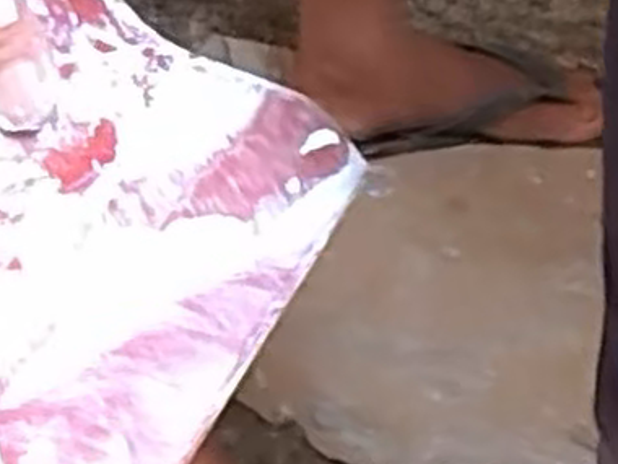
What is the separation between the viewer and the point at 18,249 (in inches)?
12.29

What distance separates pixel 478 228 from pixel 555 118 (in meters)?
0.154

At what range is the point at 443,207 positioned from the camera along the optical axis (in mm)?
804

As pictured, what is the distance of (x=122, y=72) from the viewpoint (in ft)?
1.158

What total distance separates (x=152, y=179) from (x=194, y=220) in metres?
0.017

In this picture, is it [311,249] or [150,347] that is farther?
[311,249]

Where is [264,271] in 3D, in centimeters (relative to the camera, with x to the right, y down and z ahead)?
(-1.4, 1.2, 36.3)

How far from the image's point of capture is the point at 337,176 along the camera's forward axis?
394mm

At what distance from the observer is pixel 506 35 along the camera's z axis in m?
1.042

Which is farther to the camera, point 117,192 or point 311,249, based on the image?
point 311,249

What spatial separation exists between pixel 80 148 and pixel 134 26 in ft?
0.159

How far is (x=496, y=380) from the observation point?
2.430 feet

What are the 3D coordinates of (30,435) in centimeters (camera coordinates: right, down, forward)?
(-7.0, 5.1, 29.7)

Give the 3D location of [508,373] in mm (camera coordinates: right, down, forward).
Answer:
(124, 88, 743)

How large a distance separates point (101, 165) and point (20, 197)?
27 millimetres

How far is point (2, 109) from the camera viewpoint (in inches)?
12.52

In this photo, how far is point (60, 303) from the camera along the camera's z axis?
12.34 inches

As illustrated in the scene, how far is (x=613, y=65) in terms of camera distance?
0.269 meters

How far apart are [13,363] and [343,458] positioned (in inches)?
16.81

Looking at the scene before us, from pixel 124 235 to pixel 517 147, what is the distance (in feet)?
1.902
